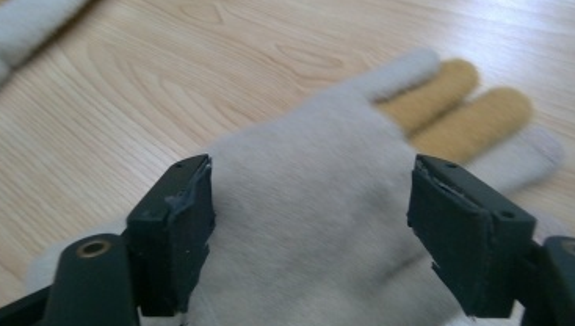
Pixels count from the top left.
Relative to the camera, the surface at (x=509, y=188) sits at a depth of 0.136 m.
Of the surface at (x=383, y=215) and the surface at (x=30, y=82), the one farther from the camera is the surface at (x=30, y=82).
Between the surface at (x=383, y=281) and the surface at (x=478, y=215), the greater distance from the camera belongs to the surface at (x=383, y=281).
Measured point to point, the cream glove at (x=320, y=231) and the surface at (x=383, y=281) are 0.022 m apart.
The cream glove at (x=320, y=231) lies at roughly 0.103 m from the camera.
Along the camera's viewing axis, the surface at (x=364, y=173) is 0.116 m out.
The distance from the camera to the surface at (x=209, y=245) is 0.102 m.
